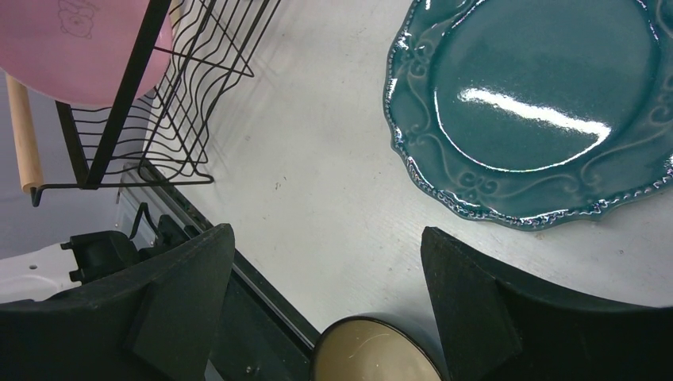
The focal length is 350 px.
Q1. Can you tell me the distance from the gripper's fingers to the teal plate near (528, 91), in inches? Round it. Don't use digits.
A1. Seven inches.

Q2. fingertips to the rack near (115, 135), forward component along the gripper's pointing direction only, in inches? Round it. Don't use digits.
A2. Seven inches.

Q3. Is the rack to the gripper's left or to its right?
A3. Left.

Q4. Does the pink plate near (66, 37) lie on the left-hand or right-hand side of the gripper?
A4. Left.

Q5. Distance from the jaw tips to the pink plate near (66, 37) along the approach axis, in inches? Round it. Don't use digits.
A5. Eleven inches.

